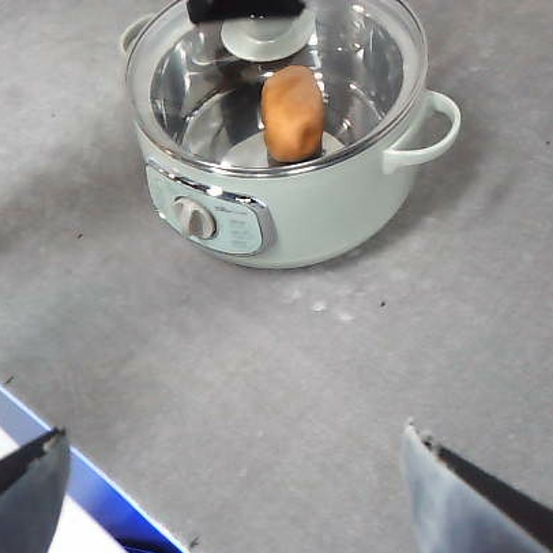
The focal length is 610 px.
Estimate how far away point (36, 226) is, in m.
0.61
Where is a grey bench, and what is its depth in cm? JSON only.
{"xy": [346, 356], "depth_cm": 50.5}
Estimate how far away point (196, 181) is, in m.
0.46
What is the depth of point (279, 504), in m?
0.45
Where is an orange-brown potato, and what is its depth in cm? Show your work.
Location: (293, 115)
Endpoints: (262, 114), (323, 114)
Apparent span = 323 - 262 = 61 px
Physical span ≈ 5.1 cm
Depth = focal length × physical span / apparent span = 610 × 5.1 / 61 = 51.0 cm
